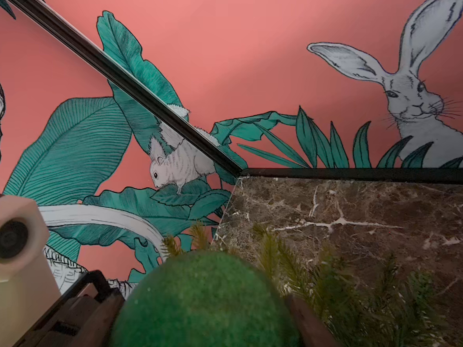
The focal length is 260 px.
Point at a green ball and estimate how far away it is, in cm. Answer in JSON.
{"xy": [204, 326], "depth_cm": 6.6}
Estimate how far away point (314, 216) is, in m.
0.56
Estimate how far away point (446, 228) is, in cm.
38.6
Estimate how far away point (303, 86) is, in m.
0.45
